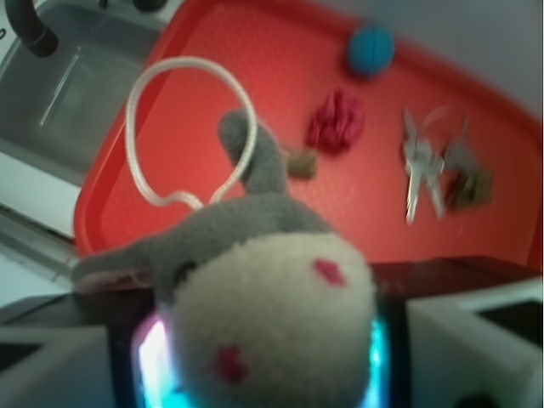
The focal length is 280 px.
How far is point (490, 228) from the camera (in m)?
0.237
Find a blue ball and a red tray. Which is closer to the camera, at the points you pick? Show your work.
Blue ball: at (371, 47), depth: about 22.1 cm
Red tray: at (284, 47), depth: about 24.9 cm
Compare the depths: 22.1 < 24.9
Closer: blue ball
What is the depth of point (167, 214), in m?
0.235
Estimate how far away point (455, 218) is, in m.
0.238
